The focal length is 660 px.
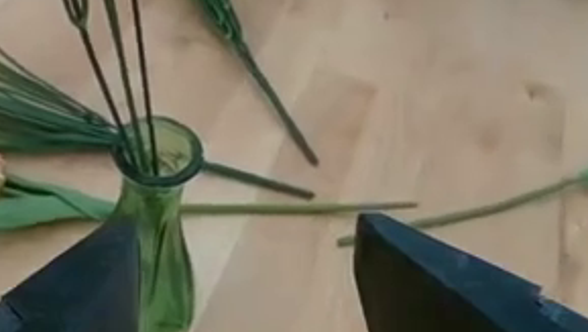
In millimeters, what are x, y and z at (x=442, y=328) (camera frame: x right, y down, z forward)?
(17, 19, 81)

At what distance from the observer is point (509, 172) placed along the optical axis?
0.494 m

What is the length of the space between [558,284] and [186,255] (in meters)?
0.247

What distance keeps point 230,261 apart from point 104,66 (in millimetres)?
177

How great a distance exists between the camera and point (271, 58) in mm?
510

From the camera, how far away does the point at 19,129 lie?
1.278 feet

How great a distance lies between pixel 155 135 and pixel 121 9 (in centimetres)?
28.2

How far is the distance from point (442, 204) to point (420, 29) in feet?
0.625

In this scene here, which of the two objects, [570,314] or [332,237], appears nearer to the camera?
[570,314]

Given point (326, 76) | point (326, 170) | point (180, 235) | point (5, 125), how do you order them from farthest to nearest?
1. point (326, 76)
2. point (326, 170)
3. point (5, 125)
4. point (180, 235)

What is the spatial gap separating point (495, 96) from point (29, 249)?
37.5 cm

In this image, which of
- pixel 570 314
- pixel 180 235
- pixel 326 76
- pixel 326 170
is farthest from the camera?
pixel 326 76

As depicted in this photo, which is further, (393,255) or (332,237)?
(332,237)

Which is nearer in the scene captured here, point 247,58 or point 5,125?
point 5,125

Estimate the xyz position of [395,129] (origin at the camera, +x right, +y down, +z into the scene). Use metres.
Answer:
(0.071, -0.027, 0.492)

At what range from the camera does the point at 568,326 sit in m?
0.073

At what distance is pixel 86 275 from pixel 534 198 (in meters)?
0.445

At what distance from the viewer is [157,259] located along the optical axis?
297 millimetres

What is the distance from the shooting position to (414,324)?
88 millimetres

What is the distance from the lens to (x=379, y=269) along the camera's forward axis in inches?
3.88

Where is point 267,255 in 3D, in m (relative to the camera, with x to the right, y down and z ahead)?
(-0.017, 0.052, 0.391)

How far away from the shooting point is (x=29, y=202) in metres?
0.349

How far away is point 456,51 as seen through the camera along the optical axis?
57.5 cm
